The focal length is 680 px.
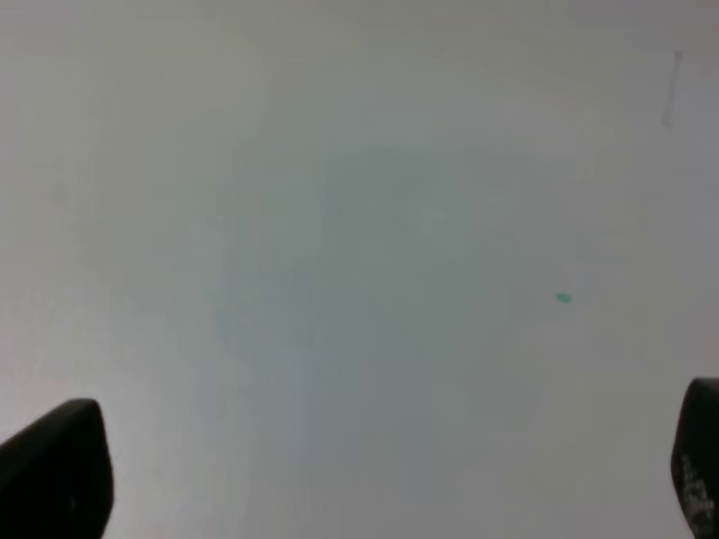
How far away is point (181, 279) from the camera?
14.69 inches

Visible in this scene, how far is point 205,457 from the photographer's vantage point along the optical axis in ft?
1.075

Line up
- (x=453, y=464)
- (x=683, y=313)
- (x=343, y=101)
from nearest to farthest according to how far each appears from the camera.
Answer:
1. (x=453, y=464)
2. (x=683, y=313)
3. (x=343, y=101)

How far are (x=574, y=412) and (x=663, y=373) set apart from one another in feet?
0.185

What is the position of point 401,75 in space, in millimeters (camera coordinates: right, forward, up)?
(29, 460, 128)

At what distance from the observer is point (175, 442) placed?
33.0 cm

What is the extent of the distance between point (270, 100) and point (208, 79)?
4.3cm

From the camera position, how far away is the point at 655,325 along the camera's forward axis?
38.3cm

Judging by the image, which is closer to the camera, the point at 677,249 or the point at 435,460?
the point at 435,460

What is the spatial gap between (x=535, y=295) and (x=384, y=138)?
136mm

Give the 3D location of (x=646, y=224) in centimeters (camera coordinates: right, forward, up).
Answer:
(17.4, 41.6, 2.5)

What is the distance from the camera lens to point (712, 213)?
0.423m

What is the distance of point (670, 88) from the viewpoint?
0.474 meters

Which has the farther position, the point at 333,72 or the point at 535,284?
the point at 333,72

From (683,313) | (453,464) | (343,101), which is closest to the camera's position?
(453,464)

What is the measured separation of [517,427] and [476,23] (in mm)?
292

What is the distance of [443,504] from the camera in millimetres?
327

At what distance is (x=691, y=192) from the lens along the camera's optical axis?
431 mm

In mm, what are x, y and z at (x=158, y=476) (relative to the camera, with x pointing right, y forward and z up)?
(-93, 321, -98)

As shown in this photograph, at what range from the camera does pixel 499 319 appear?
1.246 feet

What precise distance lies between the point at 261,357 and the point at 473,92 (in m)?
0.231

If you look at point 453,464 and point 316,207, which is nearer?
point 453,464

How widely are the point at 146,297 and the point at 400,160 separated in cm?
17.3
